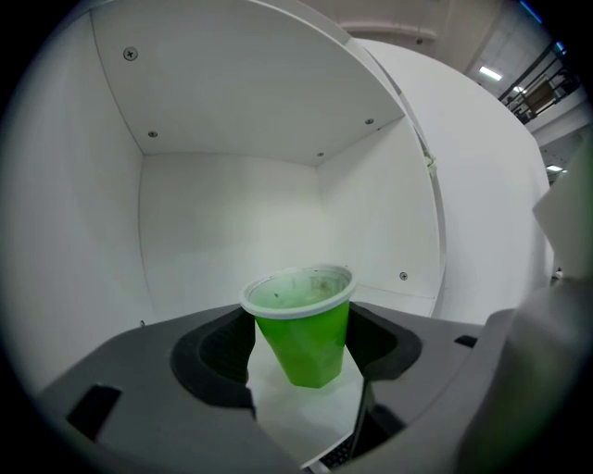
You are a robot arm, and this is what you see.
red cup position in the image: Red cup not visible.
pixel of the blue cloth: No blue cloth in view.
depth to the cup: 5.8 centimeters.
